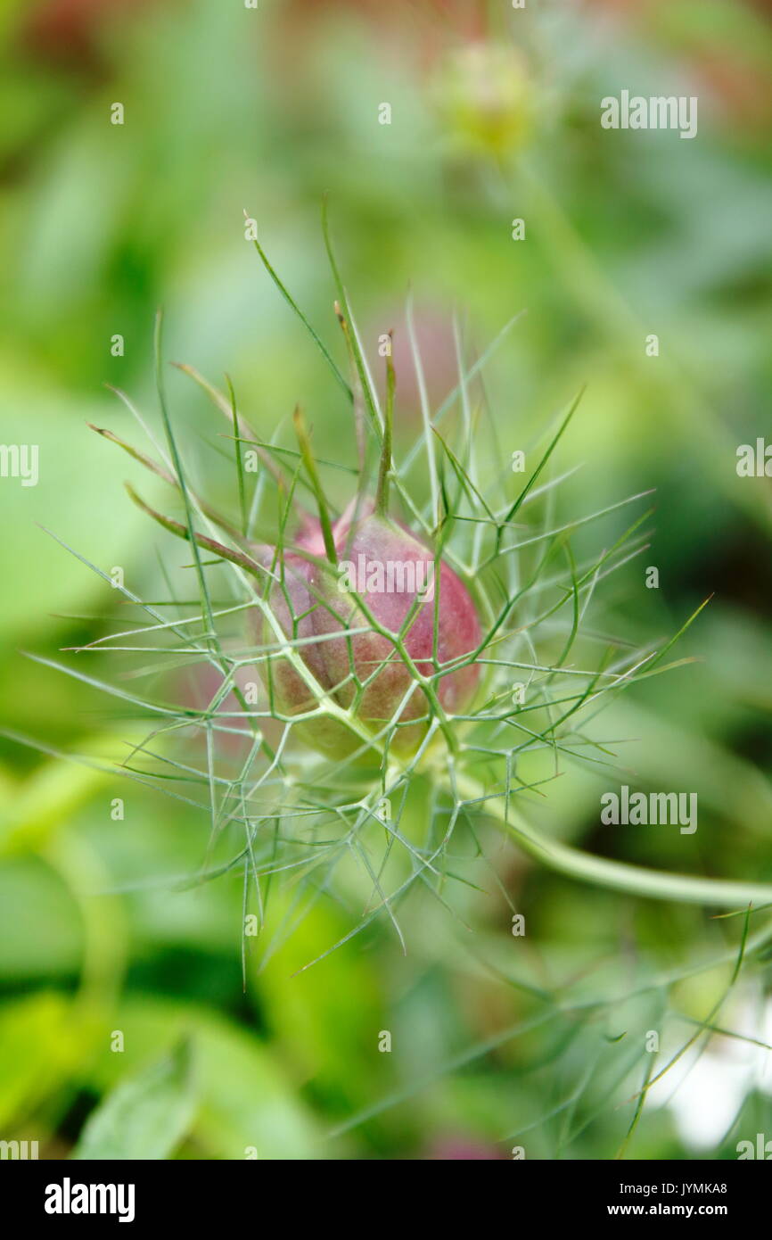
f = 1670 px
**Of the green leaf at pixel (143, 1112) and the pink seed pod at pixel (369, 632), which has the smaller depth?**
The pink seed pod

**Straight-line distance, the green leaf at pixel (143, 1112) to the pink seed pod at pixel (369, 632)?**
0.076 m

**Tell me how far into the scene the spot at (14, 498) sits, measured from the camera.**
0.278 m

**Give the depth of the spot at (535, 111) relative to the camera.**
0.283 m

